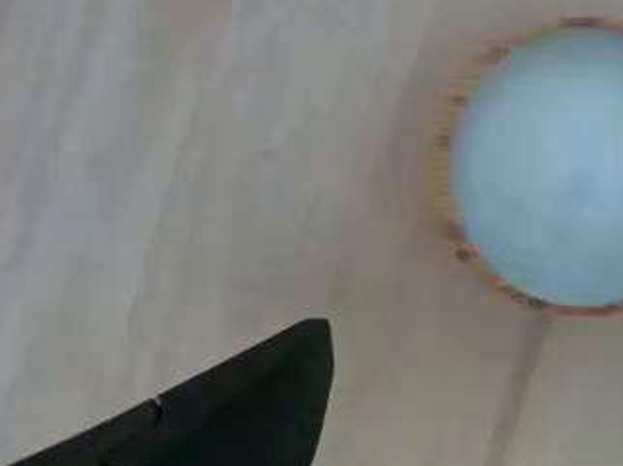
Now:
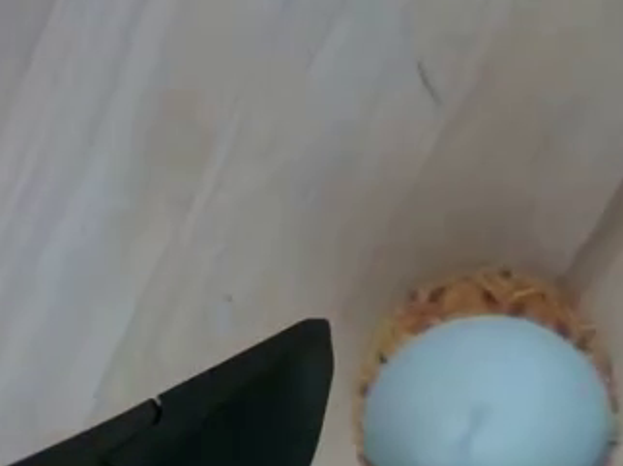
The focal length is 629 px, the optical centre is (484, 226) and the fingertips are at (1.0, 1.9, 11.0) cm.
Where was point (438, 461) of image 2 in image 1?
[542, 251]
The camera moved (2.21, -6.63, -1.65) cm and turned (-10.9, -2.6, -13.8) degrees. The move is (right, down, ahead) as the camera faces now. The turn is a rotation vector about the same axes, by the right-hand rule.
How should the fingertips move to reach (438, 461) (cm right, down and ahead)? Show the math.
Match in image 1: (542, 251)
Lens distortion: small
With the camera's turn undone = (542, 251) rotated by (10.9, 2.6, 13.8) degrees = (578, 148)
Shift in y = 148 − 461 = -313 px
Pixels from centre = 148 − 226 = -78 px
Depth = (focal length × move down − pixels from centre × move ahead) / shift = (629 × (-6.63) − (-78) × (-1.65)) / (-313) = (-4170.27 − 128.7) / (-313) = -4298.97 / (-313) = 13.7 cm
Right of the camera = (x − centre x) × depth / focal length = (438 − 484) × 13.7 / 629 = -1.0 cm
Down from the camera = (y − centre y) × depth / focal length = (461 − 226) × 13.7 / 629 = 5.1 cm
From the fingertips = (right, down, depth) − fingertips = (-1.0, 5.1, 13.7) − (1.0, 1.9, 11.0) = (-2.0, 3.2, 2.7) cm
Would closing now pinch that exact spot? no
